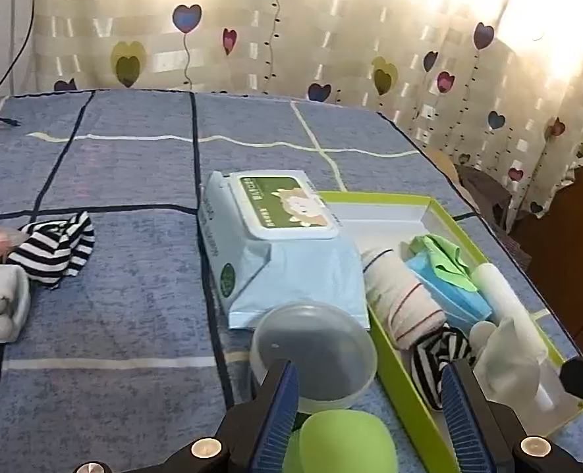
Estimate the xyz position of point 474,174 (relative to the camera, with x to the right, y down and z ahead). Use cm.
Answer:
(47.2, -17.1, 97.6)

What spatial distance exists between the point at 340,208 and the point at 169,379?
0.791 ft

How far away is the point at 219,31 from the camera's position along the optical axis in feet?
1.990

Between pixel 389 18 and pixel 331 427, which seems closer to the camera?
pixel 331 427

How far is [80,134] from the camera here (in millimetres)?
454

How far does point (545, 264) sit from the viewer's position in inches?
39.90

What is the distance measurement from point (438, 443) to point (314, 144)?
435 mm

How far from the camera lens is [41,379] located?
0.713 ft

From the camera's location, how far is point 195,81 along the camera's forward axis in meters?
0.621

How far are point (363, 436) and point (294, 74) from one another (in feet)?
2.188

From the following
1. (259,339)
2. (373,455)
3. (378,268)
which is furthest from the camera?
(378,268)

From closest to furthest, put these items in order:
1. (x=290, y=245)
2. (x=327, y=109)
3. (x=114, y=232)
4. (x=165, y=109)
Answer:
1. (x=290, y=245)
2. (x=114, y=232)
3. (x=165, y=109)
4. (x=327, y=109)

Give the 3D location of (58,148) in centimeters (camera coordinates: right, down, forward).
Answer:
(-28.4, -10.8, 42.1)

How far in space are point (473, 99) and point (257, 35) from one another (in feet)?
1.752

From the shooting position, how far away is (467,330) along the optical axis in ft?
1.001

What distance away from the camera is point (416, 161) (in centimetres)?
56.3

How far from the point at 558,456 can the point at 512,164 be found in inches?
41.57

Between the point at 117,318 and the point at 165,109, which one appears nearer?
the point at 117,318

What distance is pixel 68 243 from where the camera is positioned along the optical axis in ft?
0.883

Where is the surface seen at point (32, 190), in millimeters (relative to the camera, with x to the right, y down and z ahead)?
(-268, -51, 352)

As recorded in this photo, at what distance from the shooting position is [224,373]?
0.254m

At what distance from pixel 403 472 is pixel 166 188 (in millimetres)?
331

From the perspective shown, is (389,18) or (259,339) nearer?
(259,339)
